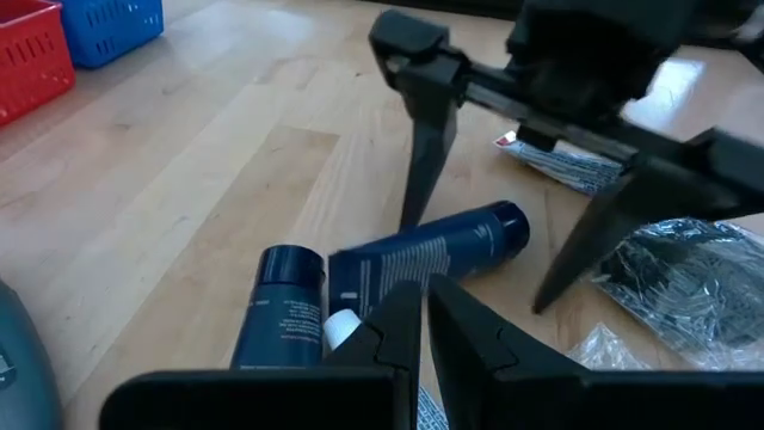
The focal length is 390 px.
[request] Sideways adjustment for the dark blue tube at (430, 257) in cm?
[reply] Right 1 cm.
[request] How far is it, along the gripper's heading, from the fingertips to the dark blue tube at (430, 257)?
A. 4 cm
B. 8 cm
C. 5 cm
D. 3 cm
[reply] C
